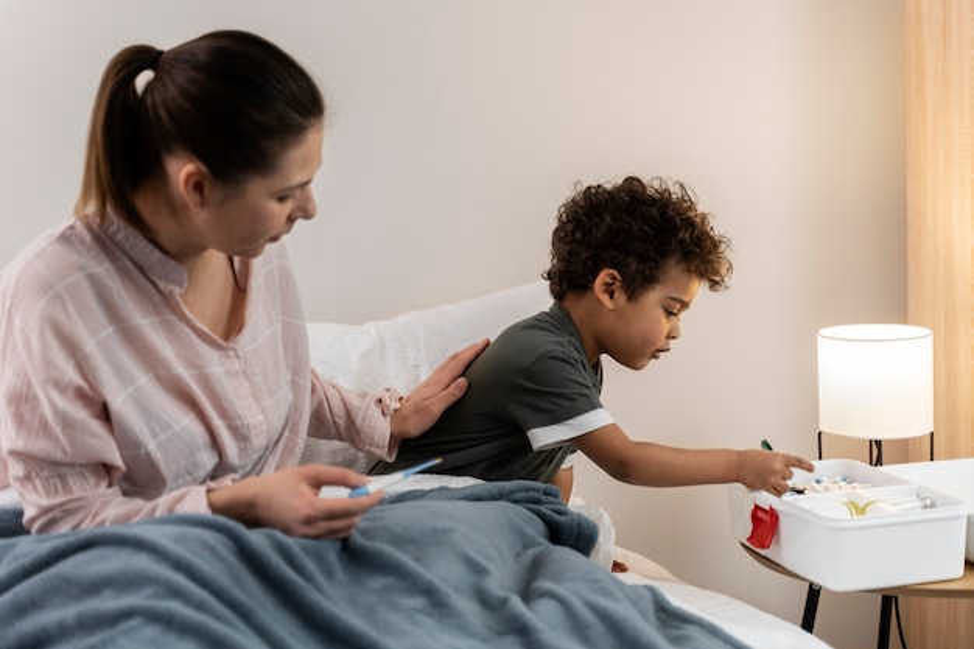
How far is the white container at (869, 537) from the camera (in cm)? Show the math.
Edge pixels: (730, 525), (967, 525)
Actual span ≈ 33.8 cm
Apparent span = 967 − 730 = 237 px
Focal length ≈ 1270 px
Depth = focal length × actual span / apparent span = 1270 × 33.8 / 237 = 181.1 cm
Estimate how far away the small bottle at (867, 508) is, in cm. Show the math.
Edge pixels: (800, 505), (933, 502)
Actual span ≈ 19.8 cm
Apparent span = √((933 − 800)² + (505 − 502)²) = 133 px
Depth = focal length × actual span / apparent span = 1270 × 19.8 / 133 = 189.1 cm
